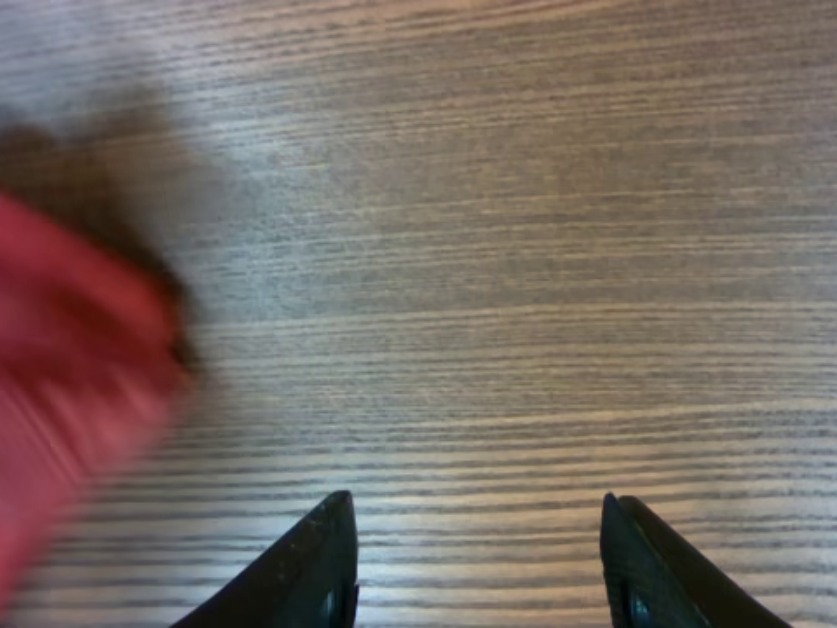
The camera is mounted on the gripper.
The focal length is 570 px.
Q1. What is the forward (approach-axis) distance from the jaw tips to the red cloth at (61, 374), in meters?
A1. 0.074 m

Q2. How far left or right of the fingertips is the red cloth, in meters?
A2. left 0.131 m

